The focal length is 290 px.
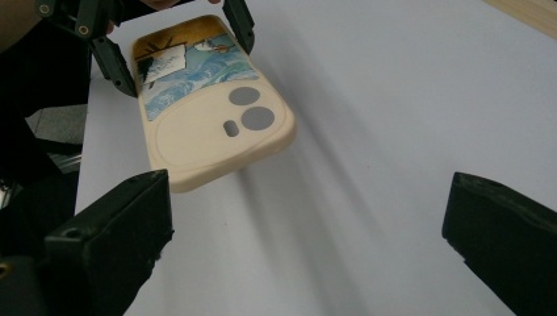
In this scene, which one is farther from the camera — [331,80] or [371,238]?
[331,80]

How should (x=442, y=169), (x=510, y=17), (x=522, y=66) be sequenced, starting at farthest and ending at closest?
(x=510, y=17)
(x=522, y=66)
(x=442, y=169)

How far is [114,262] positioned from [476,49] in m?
0.371

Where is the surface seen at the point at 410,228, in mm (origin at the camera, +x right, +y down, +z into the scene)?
(96, 51, 206)

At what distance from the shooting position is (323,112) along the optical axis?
28.7 centimetres

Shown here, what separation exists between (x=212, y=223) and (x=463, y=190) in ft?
0.642

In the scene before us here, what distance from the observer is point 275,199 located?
9.43 inches

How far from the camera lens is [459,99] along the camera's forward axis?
0.267 m

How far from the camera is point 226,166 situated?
5.58 inches

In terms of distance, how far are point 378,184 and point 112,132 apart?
0.293 metres

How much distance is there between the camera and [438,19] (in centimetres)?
34.3

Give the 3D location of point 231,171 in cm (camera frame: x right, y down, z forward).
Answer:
(-2.3, 0.7, 14.5)

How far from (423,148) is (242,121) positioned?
16.9cm

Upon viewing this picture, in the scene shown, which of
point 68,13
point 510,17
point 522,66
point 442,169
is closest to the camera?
point 68,13

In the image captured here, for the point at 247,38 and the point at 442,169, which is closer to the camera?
the point at 247,38

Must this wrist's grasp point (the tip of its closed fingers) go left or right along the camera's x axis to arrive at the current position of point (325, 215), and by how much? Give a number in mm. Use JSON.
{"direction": "right", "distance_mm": 28}

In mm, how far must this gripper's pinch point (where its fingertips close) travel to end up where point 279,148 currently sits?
39

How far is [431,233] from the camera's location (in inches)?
7.93

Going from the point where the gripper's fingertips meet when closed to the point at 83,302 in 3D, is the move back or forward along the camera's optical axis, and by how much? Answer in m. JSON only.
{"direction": "back", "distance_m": 0.056}

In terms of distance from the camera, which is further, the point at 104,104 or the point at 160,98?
the point at 104,104

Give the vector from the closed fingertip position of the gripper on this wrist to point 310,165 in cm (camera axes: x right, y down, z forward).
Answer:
(2.0, 0.0, 14.1)

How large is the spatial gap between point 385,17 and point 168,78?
11.77 inches

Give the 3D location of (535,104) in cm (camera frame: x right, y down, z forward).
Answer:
(22.6, -4.7, 24.9)

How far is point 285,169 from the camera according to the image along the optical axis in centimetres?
25.5

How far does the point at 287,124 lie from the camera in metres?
0.151

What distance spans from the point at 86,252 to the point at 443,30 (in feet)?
1.289

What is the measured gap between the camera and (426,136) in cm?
25.0
